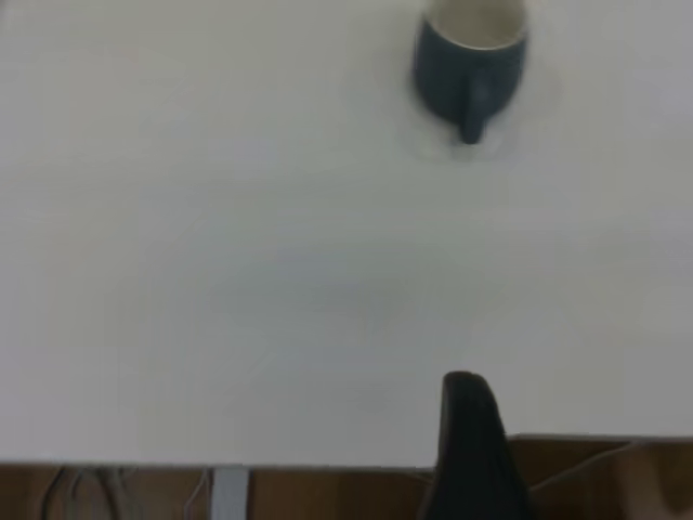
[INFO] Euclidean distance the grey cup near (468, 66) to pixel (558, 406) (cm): 26
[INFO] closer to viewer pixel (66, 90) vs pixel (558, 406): pixel (558, 406)
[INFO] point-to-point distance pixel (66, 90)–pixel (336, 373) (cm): 35
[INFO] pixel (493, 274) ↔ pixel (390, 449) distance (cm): 16
